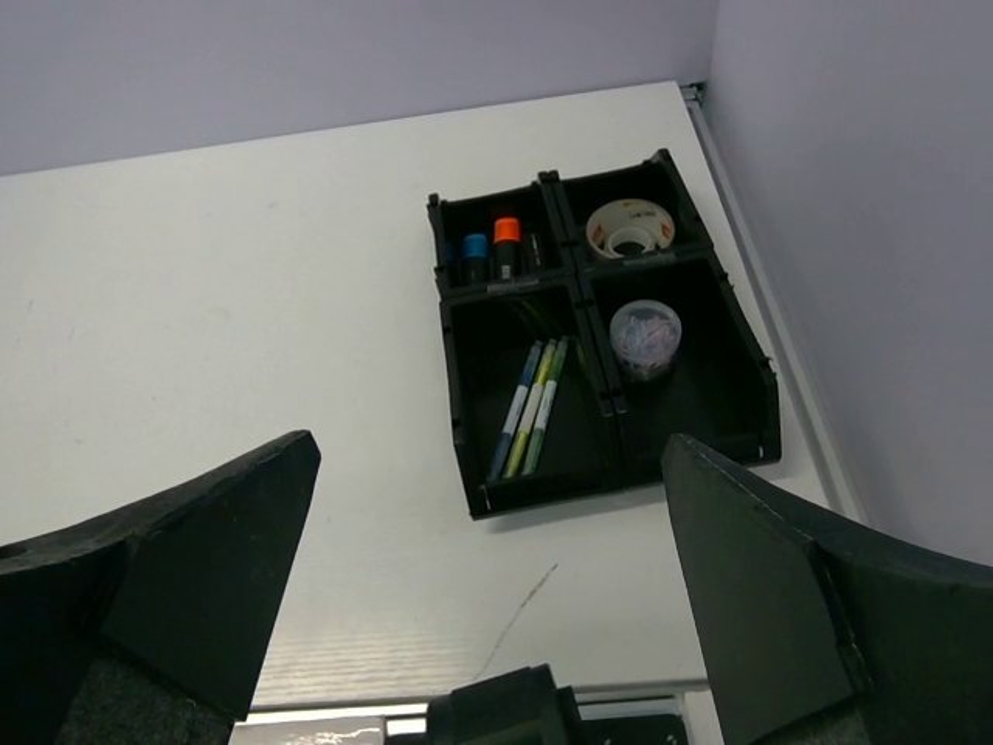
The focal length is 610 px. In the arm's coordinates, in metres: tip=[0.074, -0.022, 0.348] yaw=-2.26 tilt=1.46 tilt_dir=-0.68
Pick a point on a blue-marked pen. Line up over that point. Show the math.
Blue-marked pen: pixel (515, 410)
Spot straight below the gripper: (570, 661)
Offset right in the image ≈ -0.037 m
Offset up in the image ≈ 0.201 m
Image right, in the arm's axes = (cos(yaw), sin(yaw)) = (cos(-2.26), sin(-2.26)) = (-0.636, -0.772)
Image up, in the arm's axes = (-sin(yaw), cos(yaw)) = (0.772, -0.636)
Move = offset right × image right + offset up × image up = -0.037 × (-0.636, -0.772) + 0.201 × (0.772, -0.636) = (0.179, -0.099) m
Target = tip + move = (0.074, -0.022) + (0.179, -0.099) = (0.253, -0.121) m
Distance to move = √(0.179² + (-0.099)²) = 0.205 m
Already lined up (within 0.02 m)? 0.205 ≥ 0.02, so no
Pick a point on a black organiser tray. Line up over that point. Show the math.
Black organiser tray: pixel (612, 422)
Spot straight below the gripper: (570, 661)
Offset right in the image ≈ 0.042 m
Offset up in the image ≈ 0.150 m
Image right, in the arm's axes = (cos(yaw), sin(yaw)) = (cos(-2.26), sin(-2.26)) = (-0.636, -0.772)
Image up, in the arm's axes = (-sin(yaw), cos(yaw)) = (0.772, -0.636)
Move = offset right × image right + offset up × image up = 0.042 × (-0.636, -0.772) + 0.150 × (0.772, -0.636) = (0.089, -0.128) m
Target = tip + move = (0.074, -0.022) + (0.089, -0.128) = (0.163, -0.150) m
Distance to move = √(0.089² + (-0.128)²) = 0.156 m
Already lined up (within 0.02 m)? 0.156 ≥ 0.02, so no
